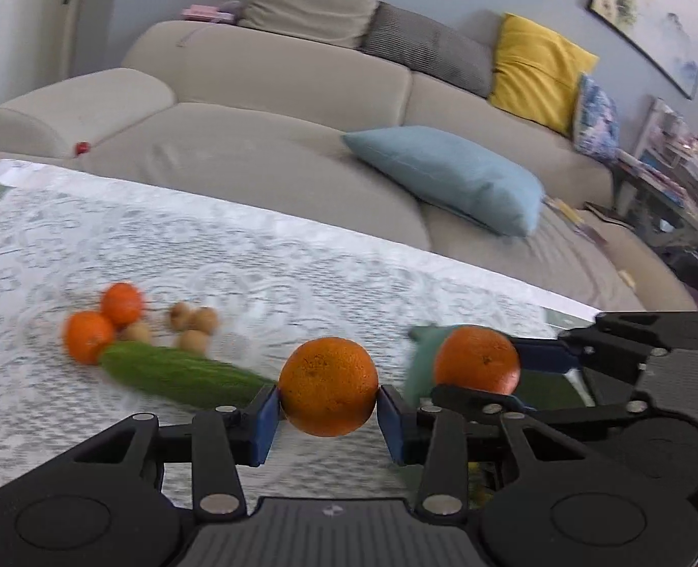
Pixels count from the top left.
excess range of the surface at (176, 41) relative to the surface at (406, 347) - 23.2 inches.
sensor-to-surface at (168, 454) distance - 3.3 inches.
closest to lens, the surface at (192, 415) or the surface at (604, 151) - The surface at (192, 415).
